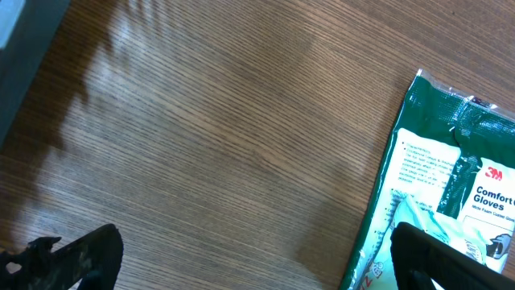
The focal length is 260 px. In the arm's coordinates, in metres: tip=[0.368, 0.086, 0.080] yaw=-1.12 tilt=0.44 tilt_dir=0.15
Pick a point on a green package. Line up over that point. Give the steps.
Green package: at (447, 163)
Spot straight below the gripper: (238, 187)
Error right in the image ≈ 0.163 m
Error up in the image ≈ 0.017 m
Image right, in the arm's axes = (cos(yaw), sin(yaw)) = (cos(-1.12), sin(-1.12)) = (0.436, -0.900)
Image up, in the arm's axes = (-sin(yaw), cos(yaw)) = (0.900, 0.436)
Move = error right × image right + error up × image up = 0.163 × (0.436, -0.900) + 0.017 × (0.900, 0.436) = (0.086, -0.139) m
Target = tip + move = (0.368, 0.086) + (0.086, -0.139) = (0.454, -0.053) m
Length of the move = √(0.086² + (-0.139)²) = 0.163 m
Lined up already (within 0.02 m)? 0.163 ≥ 0.02, so no
